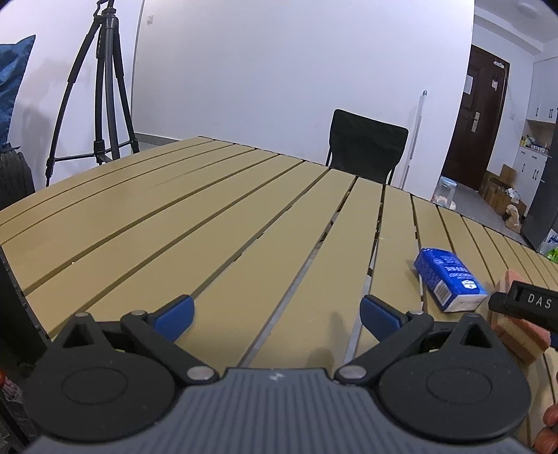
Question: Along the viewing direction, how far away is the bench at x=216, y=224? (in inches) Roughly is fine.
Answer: 11

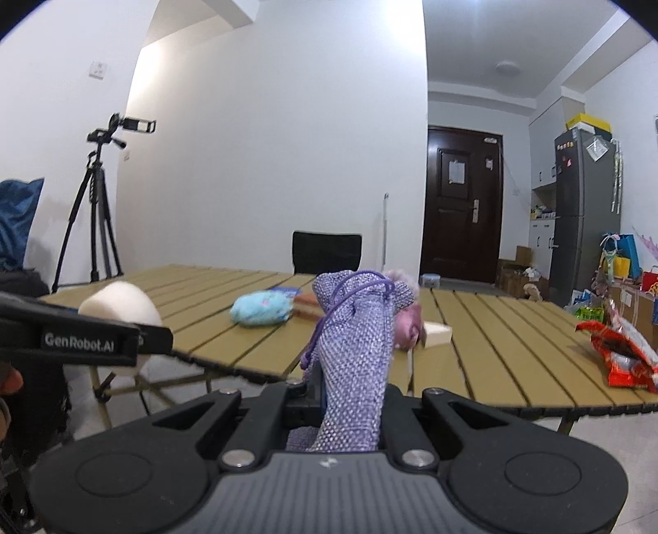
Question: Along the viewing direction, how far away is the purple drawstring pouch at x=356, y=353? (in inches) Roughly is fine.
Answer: 4

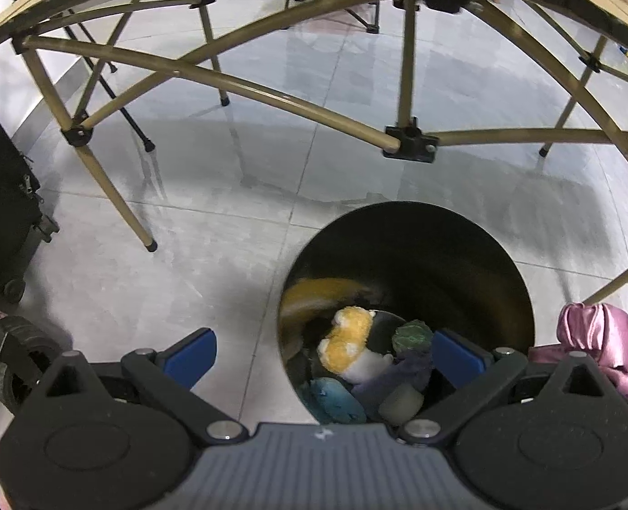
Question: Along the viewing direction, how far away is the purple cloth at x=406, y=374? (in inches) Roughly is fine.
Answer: 17

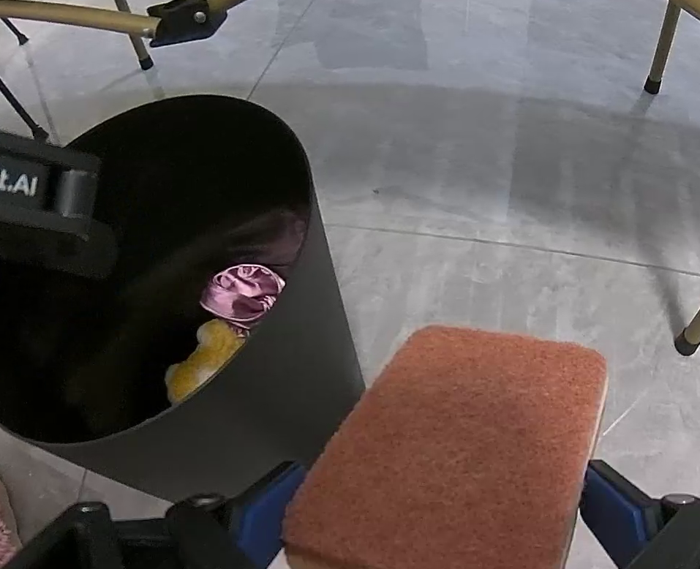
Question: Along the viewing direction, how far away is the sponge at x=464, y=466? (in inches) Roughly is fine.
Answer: 5

